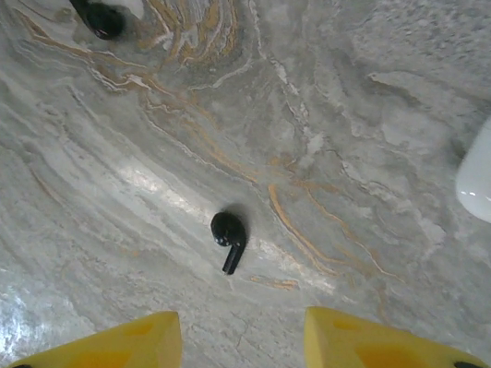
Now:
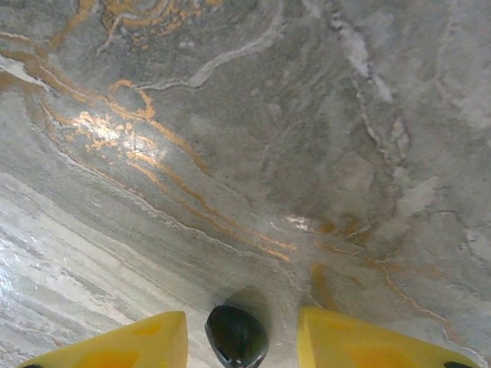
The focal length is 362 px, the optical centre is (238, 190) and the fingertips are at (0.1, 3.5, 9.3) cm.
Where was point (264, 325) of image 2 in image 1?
[244, 228]
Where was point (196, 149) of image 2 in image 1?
[213, 118]
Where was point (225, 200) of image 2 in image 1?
[226, 146]
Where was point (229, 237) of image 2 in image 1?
[227, 168]
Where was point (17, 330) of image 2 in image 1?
[99, 241]
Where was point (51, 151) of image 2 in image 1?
[145, 120]
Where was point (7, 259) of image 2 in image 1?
[107, 186]
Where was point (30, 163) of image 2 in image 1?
[133, 127]
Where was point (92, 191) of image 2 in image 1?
[161, 141]
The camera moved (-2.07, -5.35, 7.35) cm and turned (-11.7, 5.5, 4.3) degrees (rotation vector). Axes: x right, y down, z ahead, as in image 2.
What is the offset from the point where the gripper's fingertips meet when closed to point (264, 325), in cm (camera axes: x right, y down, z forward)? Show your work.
Same point in image 1: (244, 228)
Lens distortion: small
Without the rotation = (244, 228) rotated by (11.7, -5.5, -4.3) degrees = (209, 155)
Disparity in y = 155 - 325 = -170 px
Pixels from centre = 155 - 190 = -35 px
Depth = (focal length * move down - pixels from centre * move ahead) / disparity = (362 * (-5.35) - (-35) * 7.35) / (-170) = (-1936.7 - (-257.25)) / (-170) = -1679.45 / (-170) = 9.9 cm
Right of the camera = (x - centre x) * depth / focal length = (264 - 238) * 9.9 / 362 = 0.7 cm
Down from the camera = (y - centre y) * depth / focal length = (325 - 190) * 9.9 / 362 = 3.7 cm
Offset = (right, down, depth) - fingertips = (0.7, 3.7, 9.9) - (0.1, 3.5, 9.3) = (0.6, 0.2, 0.6) cm
Between the fingers? yes
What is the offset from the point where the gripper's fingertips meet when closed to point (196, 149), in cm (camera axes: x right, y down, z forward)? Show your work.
Same point in image 1: (213, 118)
Lens distortion: small
Without the rotation = (213, 118) rotated by (11.7, -5.5, -4.3) degrees = (166, 39)
Disparity in y = 39 - 149 = -110 px
Pixels from centre = 39 - 190 = -151 px
Depth = (focal length * move down - pixels from centre * move ahead) / disparity = (362 * (-5.35) - (-151) * 7.35) / (-110) = (-1936.7 - (-1109.85)) / (-110) = -826.85 / (-110) = 7.5 cm
Right of the camera = (x - centre x) * depth / focal length = (196 - 238) * 7.5 / 362 = -0.9 cm
Down from the camera = (y - centre y) * depth / focal length = (149 - 190) * 7.5 / 362 = -0.8 cm
Offset = (right, down, depth) - fingertips = (-0.9, -0.8, 7.5) - (0.1, 3.5, 9.3) = (-1.0, -4.3, -1.8) cm
Between the fingers? no
